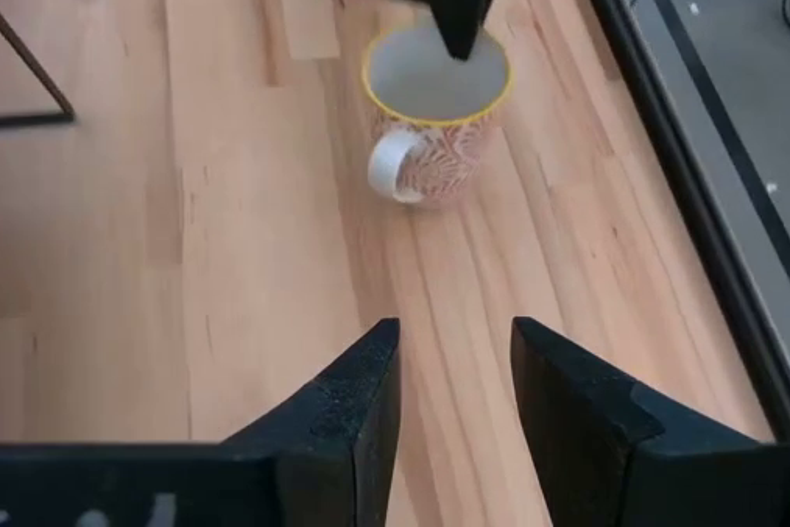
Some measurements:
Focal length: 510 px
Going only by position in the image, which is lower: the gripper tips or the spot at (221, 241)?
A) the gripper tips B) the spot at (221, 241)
A) the gripper tips
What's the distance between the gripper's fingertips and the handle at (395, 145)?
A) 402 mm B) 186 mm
B) 186 mm
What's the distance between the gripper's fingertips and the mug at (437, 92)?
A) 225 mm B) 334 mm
A) 225 mm
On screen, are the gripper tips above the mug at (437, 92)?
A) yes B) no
B) no
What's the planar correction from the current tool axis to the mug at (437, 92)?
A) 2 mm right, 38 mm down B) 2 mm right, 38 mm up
B) 2 mm right, 38 mm up
